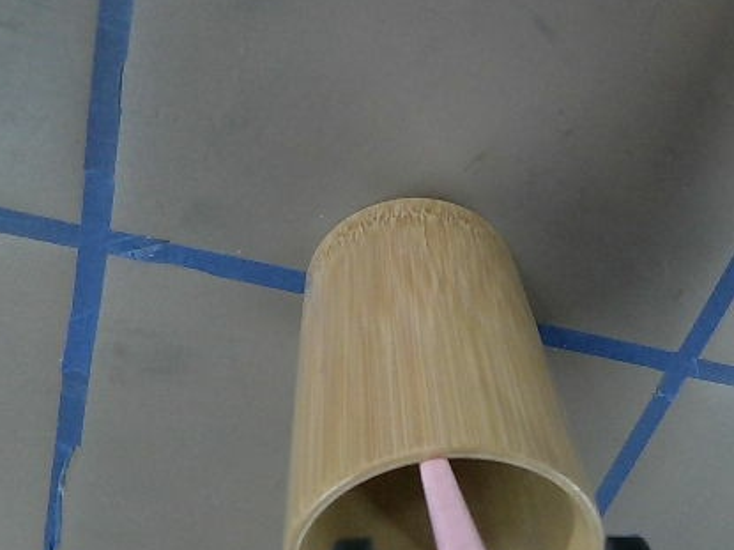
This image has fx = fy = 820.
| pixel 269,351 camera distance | 32.9 cm |
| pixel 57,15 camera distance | 26.0 cm |
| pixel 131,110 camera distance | 27.6 cm |
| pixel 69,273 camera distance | 30.9 cm |
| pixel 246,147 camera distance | 28.3 cm |
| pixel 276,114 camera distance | 27.6 cm |
